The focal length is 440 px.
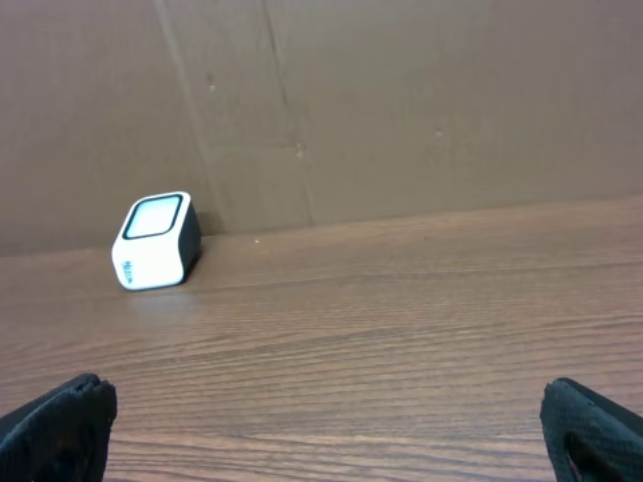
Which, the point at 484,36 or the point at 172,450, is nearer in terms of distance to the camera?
the point at 172,450

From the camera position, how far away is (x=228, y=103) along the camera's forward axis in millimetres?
600

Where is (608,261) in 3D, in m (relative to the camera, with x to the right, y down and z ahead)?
(0.290, 0.021, 0.426)

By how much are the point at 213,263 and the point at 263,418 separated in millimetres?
306

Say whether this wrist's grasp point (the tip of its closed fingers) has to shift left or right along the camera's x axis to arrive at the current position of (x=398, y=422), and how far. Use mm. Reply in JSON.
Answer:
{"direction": "right", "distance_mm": 52}

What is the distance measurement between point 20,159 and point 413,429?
0.747m

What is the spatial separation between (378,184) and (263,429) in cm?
37.9

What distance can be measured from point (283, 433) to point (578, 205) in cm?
46.3

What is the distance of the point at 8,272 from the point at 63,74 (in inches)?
13.35

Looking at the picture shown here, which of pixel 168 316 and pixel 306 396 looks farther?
pixel 168 316

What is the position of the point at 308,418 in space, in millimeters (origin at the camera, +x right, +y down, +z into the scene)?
(-9, 133, 326)

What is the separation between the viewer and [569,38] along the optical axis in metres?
0.478

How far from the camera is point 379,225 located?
0.608m

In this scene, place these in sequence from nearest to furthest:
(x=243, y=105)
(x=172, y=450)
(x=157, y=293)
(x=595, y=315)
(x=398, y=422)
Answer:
(x=398, y=422) < (x=172, y=450) < (x=595, y=315) < (x=157, y=293) < (x=243, y=105)

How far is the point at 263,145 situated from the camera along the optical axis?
0.618 meters

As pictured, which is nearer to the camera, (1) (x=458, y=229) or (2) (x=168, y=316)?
(2) (x=168, y=316)

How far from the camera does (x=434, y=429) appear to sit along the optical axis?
295mm

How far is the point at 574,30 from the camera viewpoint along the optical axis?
0.474 metres

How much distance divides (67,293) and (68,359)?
0.585 feet

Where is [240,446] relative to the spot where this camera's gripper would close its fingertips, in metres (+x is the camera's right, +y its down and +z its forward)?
(-0.061, 0.114, 0.220)

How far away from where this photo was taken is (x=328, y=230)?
2.057ft

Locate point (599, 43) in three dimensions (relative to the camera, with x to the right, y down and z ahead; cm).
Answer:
(31.4, -22.3, 47.4)

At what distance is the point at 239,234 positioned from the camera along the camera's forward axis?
67.8 cm

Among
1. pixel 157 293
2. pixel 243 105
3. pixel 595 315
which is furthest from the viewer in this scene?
pixel 243 105

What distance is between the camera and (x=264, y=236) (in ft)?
2.142

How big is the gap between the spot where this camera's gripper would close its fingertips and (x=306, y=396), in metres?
0.267

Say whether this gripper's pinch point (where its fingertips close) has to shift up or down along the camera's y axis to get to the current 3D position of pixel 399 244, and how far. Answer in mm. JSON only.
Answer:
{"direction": "up", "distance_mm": 30}
